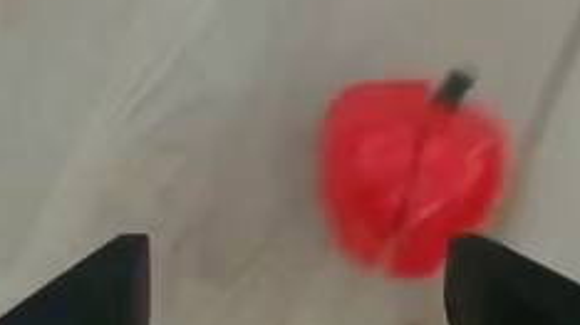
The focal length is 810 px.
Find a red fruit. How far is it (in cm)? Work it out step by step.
Pixel: (410, 145)
Endpoints: (413, 83), (413, 276)
Size in the image = 276 - 83 = 193 px
Actual size: about 5.7 cm
Distance = focal length * actual size / size in the image = 810 * 5.7 / 193 = 23.9 cm
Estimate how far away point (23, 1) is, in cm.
26.9
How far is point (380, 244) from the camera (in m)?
0.234
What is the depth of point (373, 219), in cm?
23.2
